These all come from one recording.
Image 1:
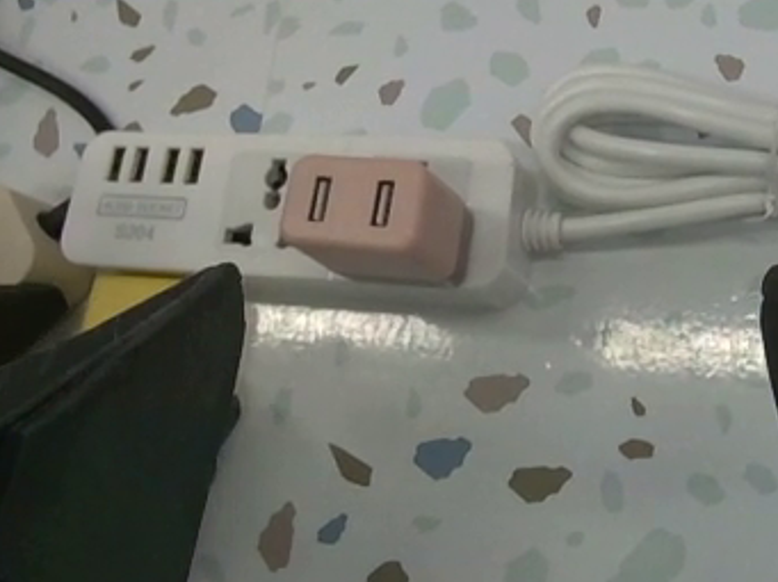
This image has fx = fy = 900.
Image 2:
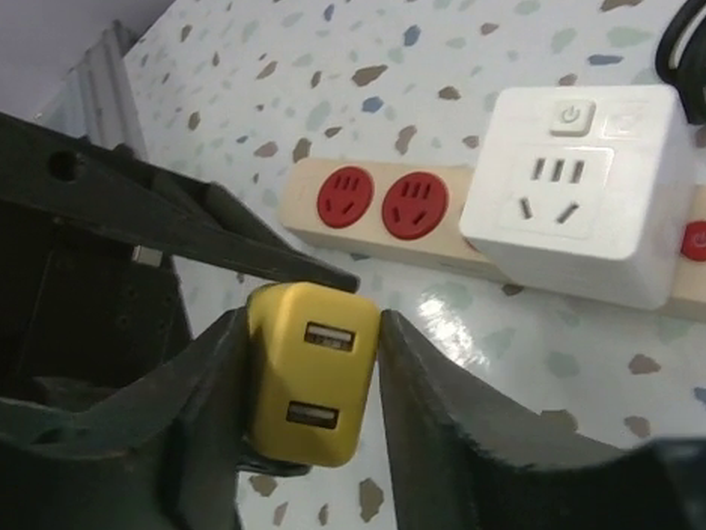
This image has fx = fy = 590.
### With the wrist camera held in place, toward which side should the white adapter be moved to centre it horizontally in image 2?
left

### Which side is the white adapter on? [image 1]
left

